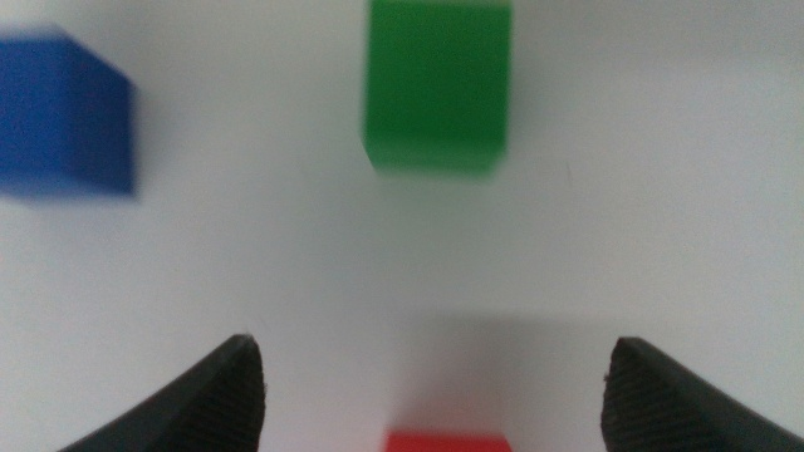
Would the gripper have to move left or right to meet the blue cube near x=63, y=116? Left.
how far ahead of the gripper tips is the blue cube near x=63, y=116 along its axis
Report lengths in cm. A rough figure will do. Approximately 10cm.
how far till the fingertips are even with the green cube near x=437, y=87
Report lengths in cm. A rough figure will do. Approximately 10cm.
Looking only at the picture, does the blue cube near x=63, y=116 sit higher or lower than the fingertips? Higher.
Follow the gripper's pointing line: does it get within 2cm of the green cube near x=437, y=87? No.
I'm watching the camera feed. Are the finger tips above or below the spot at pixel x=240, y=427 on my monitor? Above.
